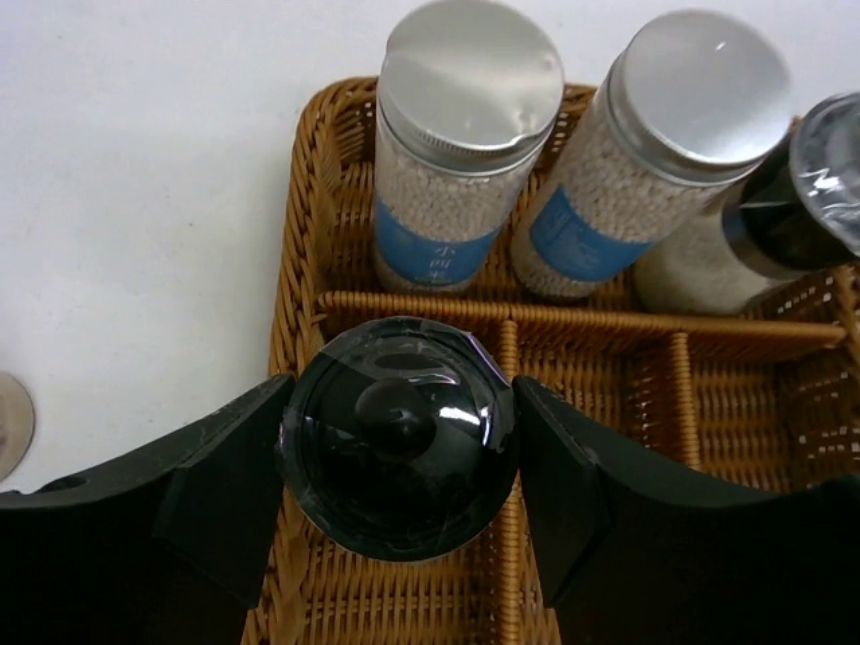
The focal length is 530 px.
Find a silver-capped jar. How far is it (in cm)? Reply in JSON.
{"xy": [470, 90], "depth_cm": 15.7}
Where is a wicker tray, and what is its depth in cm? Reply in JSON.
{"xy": [747, 397], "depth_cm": 29.6}
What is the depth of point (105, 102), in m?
0.320
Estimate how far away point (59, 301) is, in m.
0.286
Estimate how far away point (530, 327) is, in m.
0.252
